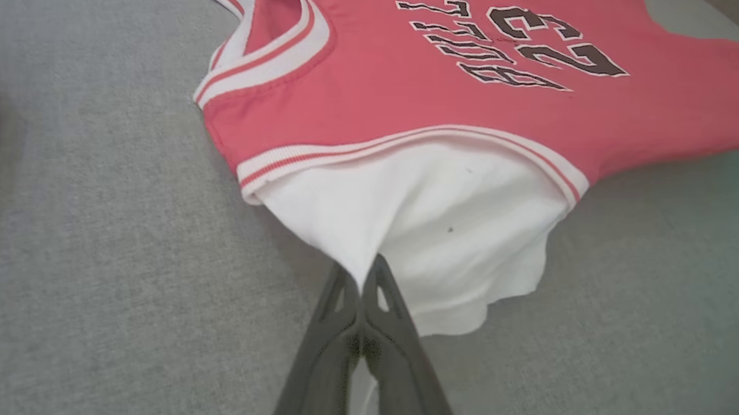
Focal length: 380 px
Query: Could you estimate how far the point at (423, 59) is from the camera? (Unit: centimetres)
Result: 23.2
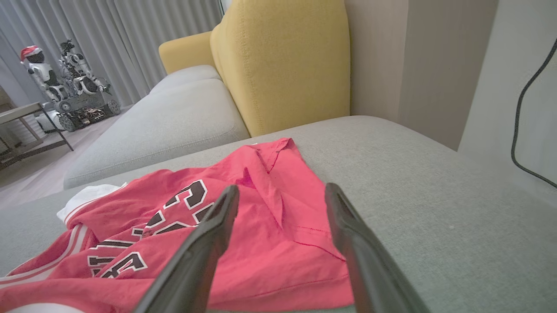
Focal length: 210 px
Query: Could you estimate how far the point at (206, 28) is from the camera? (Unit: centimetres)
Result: 308.7
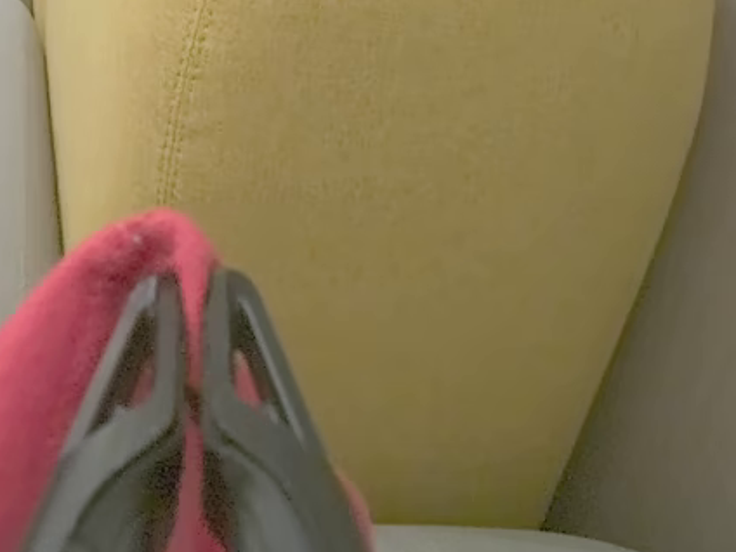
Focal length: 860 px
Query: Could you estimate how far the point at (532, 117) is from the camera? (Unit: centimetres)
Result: 42.8
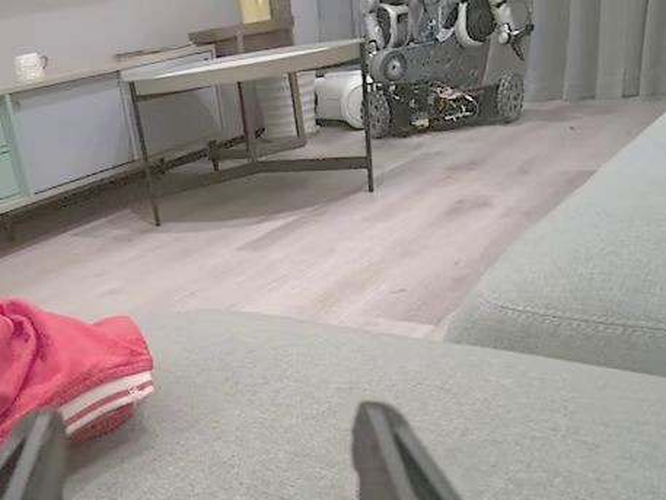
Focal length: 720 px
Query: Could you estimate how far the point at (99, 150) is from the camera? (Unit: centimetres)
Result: 252.9
